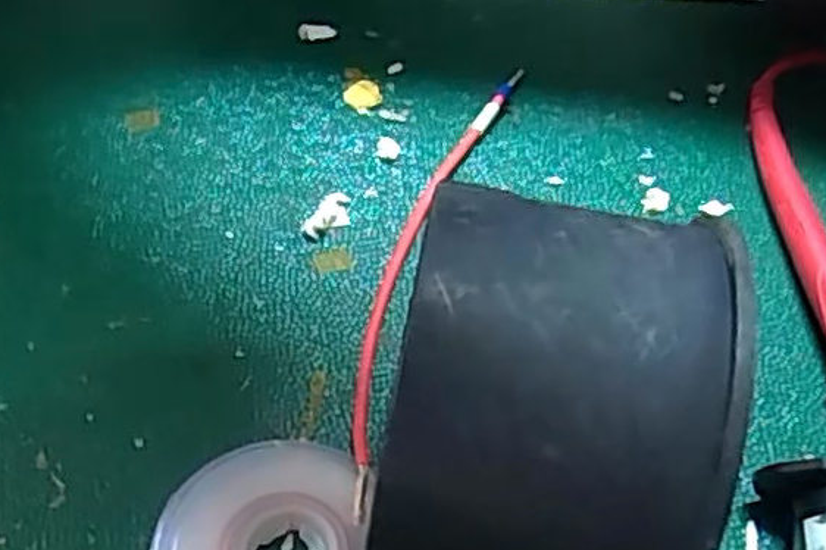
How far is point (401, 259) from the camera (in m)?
0.223
